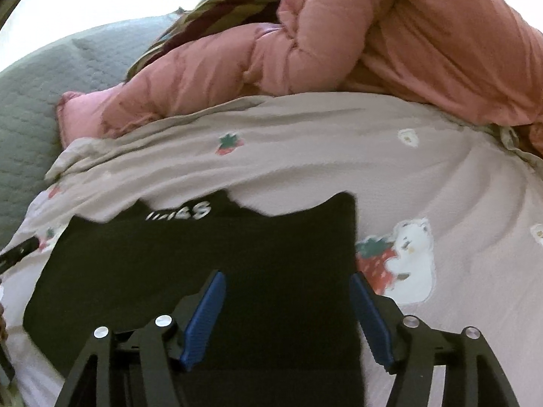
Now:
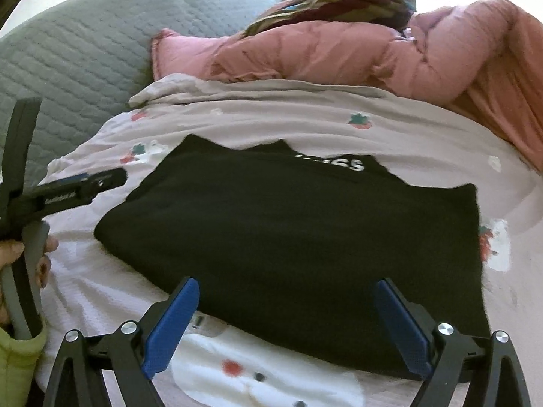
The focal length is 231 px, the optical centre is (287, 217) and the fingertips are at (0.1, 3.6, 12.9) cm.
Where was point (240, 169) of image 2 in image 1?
[106, 246]
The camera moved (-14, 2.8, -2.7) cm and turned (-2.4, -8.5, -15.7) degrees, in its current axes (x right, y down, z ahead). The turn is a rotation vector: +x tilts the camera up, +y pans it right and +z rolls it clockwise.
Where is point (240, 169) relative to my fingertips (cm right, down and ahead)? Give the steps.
Same point in image 1: (106, 246)
Lens distortion: too large to triangulate
Depth by eye: about 28.6 cm
Right of the camera: about -6.1 cm
Down from the camera: about -6.1 cm
Offset = (right, down, depth) - fingertips = (-6.1, -6.1, 28.6) - (0.1, 3.6, 12.9) = (-6.2, -9.7, 15.7) cm
Between the fingers? no
